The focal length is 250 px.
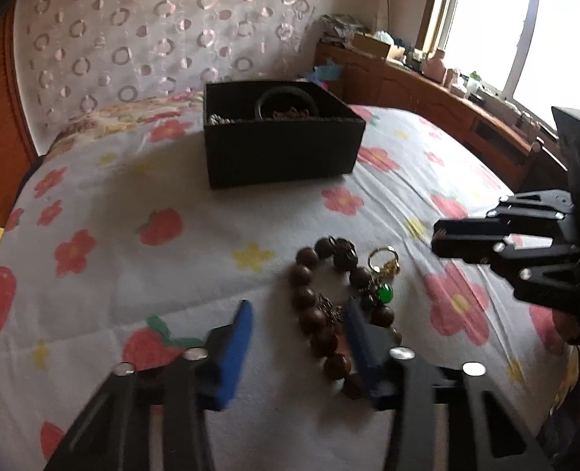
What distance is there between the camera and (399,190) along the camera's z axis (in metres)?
0.228

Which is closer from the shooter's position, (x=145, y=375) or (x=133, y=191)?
(x=145, y=375)

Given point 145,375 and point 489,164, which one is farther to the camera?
point 489,164

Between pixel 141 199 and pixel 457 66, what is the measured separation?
7.087 feet

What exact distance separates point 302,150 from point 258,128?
4.2 cm

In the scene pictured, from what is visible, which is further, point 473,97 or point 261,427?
point 473,97

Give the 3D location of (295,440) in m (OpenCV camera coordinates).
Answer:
(0.002, 0.096, 0.089)

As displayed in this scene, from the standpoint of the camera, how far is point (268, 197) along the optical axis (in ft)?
0.646

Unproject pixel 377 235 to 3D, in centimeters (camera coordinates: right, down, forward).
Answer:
(6.7, 0.0, 18.3)

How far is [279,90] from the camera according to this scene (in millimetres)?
256

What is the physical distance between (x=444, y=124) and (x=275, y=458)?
1551 mm

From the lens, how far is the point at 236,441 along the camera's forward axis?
0.086 meters

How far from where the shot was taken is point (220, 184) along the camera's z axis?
0.636 ft

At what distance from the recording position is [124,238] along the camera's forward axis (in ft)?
0.508

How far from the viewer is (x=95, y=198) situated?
17.8 cm

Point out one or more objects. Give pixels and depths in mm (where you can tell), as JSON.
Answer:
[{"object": "gold clasp", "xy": [383, 257], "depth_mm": 169}, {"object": "black box", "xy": [283, 158], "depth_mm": 192}, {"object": "green stone", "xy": [386, 293], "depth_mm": 134}, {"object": "wooden counter", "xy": [442, 100], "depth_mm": 1073}, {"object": "brown wooden bead bracelet", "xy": [320, 292]}]

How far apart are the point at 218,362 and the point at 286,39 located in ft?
7.439

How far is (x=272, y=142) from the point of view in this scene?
0.584 ft
